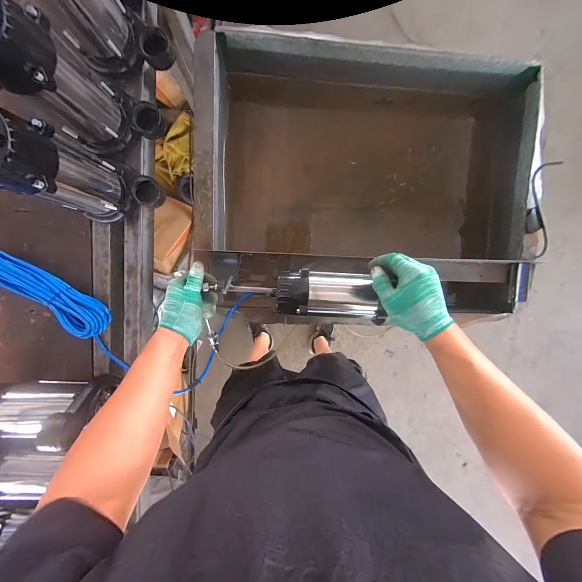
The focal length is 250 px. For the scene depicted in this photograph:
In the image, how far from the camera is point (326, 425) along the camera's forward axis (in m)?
0.347

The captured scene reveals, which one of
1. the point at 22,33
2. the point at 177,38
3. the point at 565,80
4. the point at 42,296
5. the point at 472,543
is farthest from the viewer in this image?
the point at 565,80

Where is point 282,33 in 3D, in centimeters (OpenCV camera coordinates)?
(-1.5, -51.0, 49.6)

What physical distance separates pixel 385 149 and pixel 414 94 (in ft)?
0.502

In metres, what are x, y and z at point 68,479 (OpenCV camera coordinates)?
(-0.248, 0.209, 0.276)

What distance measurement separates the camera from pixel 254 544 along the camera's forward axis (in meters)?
0.178

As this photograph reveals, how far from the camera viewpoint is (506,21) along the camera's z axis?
44.65 inches

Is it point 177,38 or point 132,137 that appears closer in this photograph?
point 132,137

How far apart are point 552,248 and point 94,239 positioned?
1.951 metres

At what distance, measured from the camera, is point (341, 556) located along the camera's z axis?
0.177 meters

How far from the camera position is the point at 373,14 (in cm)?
119.7

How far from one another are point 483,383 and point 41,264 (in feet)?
2.659

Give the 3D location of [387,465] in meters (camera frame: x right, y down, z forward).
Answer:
(0.110, 0.198, 0.283)

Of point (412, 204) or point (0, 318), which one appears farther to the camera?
point (412, 204)

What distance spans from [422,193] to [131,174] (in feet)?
2.327

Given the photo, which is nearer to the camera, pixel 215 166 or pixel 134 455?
pixel 134 455

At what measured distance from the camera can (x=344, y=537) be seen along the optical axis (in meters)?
0.190

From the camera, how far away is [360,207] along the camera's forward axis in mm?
712

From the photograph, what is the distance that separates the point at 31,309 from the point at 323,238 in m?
0.689

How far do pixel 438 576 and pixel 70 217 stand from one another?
0.720 metres

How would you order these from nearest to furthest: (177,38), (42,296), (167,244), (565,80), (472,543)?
(472,543) < (42,296) < (177,38) < (167,244) < (565,80)

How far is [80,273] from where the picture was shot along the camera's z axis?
0.515 metres

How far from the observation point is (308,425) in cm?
34.3
